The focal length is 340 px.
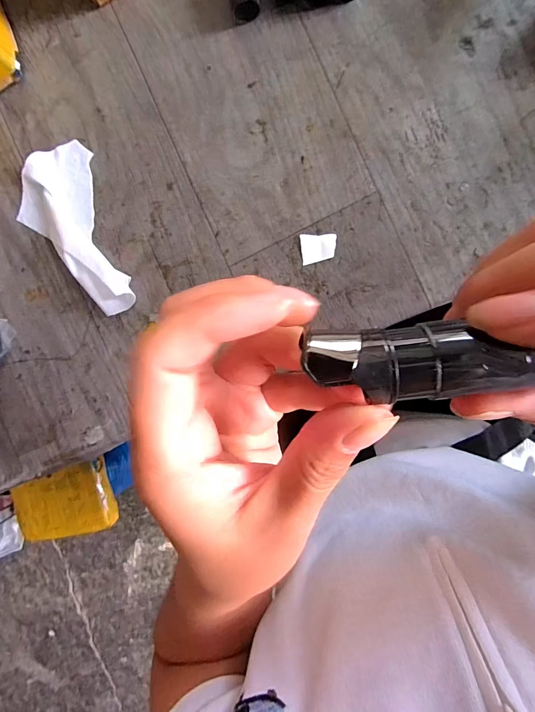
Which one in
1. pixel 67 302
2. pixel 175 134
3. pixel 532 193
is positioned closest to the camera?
pixel 532 193

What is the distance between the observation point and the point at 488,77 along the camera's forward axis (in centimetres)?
22.9

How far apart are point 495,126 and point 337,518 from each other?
0.340 metres

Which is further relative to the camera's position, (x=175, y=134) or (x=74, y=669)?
(x=74, y=669)

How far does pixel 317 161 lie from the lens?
25.3 centimetres

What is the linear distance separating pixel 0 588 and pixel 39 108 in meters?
1.629

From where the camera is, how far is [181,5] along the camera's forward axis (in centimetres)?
25.6

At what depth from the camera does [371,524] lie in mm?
288

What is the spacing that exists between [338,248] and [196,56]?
18.7 cm

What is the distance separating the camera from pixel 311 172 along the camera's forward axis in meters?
0.255

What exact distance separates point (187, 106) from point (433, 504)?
37.2 cm

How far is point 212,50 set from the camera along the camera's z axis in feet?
0.836

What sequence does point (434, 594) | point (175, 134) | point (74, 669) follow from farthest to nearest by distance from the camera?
point (74, 669), point (175, 134), point (434, 594)

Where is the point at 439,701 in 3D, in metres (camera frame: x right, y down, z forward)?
(0.082, 0.164, 0.170)

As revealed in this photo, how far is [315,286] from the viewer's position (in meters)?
0.264

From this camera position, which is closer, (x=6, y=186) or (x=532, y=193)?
(x=532, y=193)

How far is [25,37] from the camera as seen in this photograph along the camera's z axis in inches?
10.81

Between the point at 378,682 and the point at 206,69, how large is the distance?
41.2 cm

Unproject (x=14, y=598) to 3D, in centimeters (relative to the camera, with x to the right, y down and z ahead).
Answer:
(-90.1, 85.7, 127.5)

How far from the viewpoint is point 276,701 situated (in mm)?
200

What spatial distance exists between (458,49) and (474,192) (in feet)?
0.330

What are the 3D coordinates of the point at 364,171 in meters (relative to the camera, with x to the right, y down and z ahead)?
(0.073, -0.139, 0.249)
